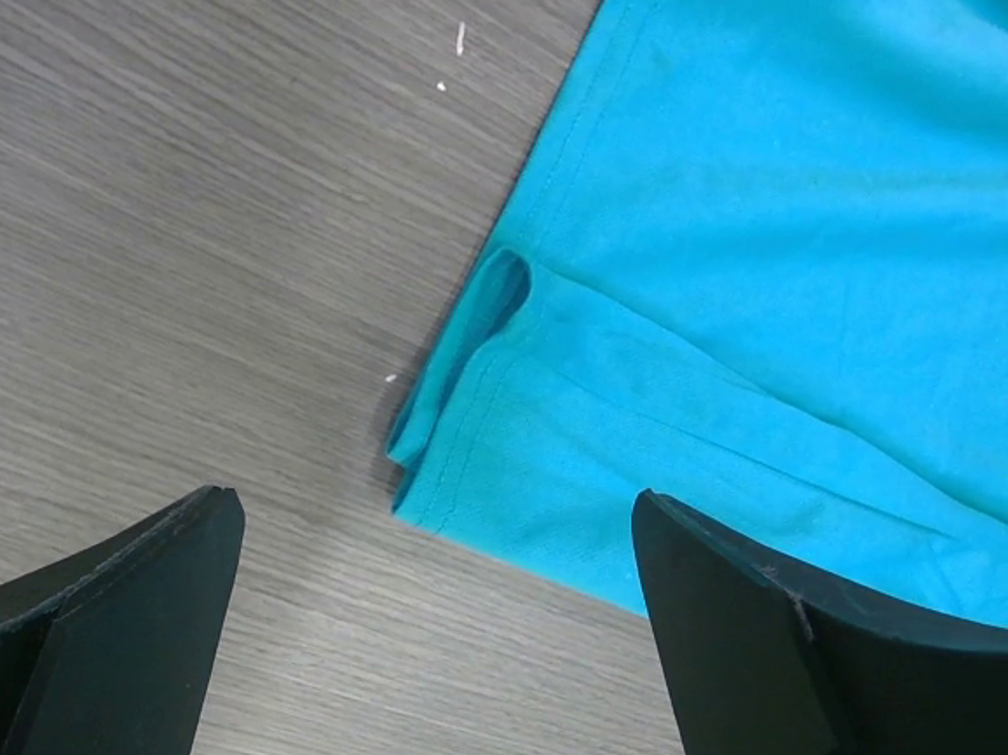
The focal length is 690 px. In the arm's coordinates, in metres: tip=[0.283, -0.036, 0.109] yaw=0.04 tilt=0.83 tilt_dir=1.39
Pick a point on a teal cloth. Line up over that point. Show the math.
Teal cloth: pixel (735, 300)
Spot straight below the gripper: (375, 454)
Error right in the picture ~ 0.139 m
Error up in the picture ~ 0.056 m
Picture right, in the arm's axes = (cos(yaw), sin(yaw)) = (cos(0.04), sin(0.04)) = (0.999, 0.040)
Picture up, in the arm's axes = (-sin(yaw), cos(yaw)) = (-0.040, 0.999)
Move = error right * picture right + error up * picture up = 0.139 * (0.999, 0.040) + 0.056 * (-0.040, 0.999) = (0.137, 0.062) m
Target = tip + move = (0.283, -0.036) + (0.137, 0.062) = (0.420, 0.026) m
Length of the move = sqrt(0.137**2 + 0.062**2) = 0.150 m
Already lined up (within 0.02 m)? 0.150 >= 0.02, so no
